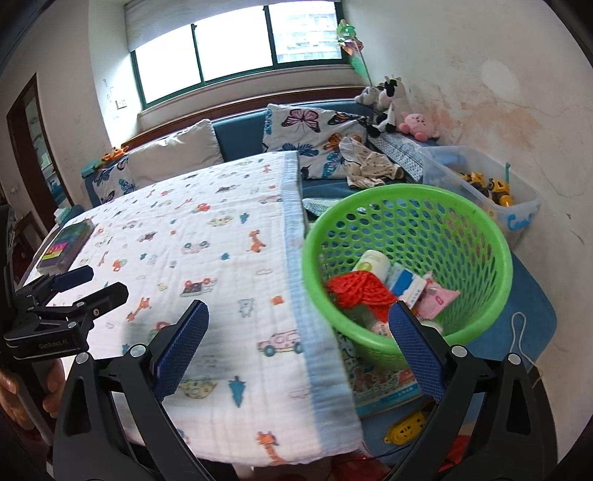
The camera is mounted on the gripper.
nearest pick (the pink packet at (441, 299), the green basket at (481, 225)): the green basket
spatial distance the green basket at (481, 225) to the pink packet at (441, 299): 0.127 metres
which farther the point at (272, 43) vs the point at (119, 172): the point at (272, 43)
